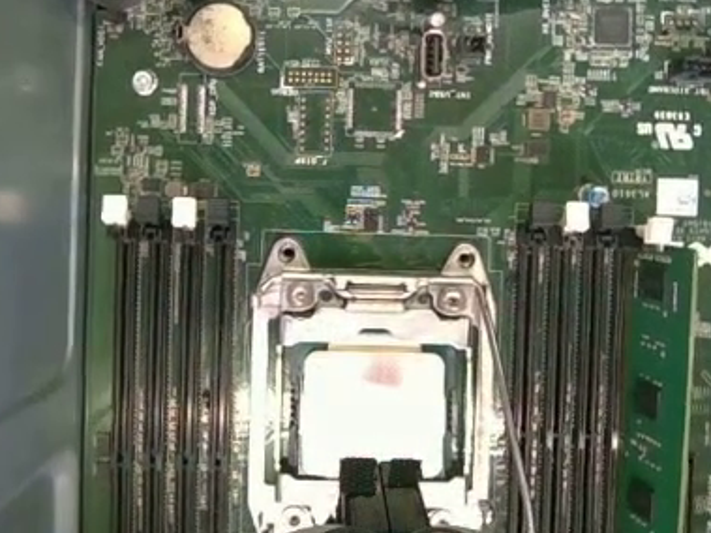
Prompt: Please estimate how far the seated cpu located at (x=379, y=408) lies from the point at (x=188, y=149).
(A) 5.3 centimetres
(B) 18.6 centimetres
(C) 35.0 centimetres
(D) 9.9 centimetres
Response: (D) 9.9 centimetres

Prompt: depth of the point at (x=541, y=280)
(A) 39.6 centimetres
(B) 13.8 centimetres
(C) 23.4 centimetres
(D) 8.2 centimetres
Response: (C) 23.4 centimetres

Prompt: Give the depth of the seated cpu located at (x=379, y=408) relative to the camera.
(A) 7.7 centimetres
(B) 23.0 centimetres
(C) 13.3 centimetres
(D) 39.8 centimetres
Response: (B) 23.0 centimetres

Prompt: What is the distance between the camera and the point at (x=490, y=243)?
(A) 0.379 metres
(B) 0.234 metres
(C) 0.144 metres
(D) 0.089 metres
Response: (B) 0.234 metres

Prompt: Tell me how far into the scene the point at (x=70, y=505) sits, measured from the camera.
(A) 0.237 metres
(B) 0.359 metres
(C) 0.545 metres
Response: (A) 0.237 metres

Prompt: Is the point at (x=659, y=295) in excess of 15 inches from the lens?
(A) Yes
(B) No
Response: (B) No

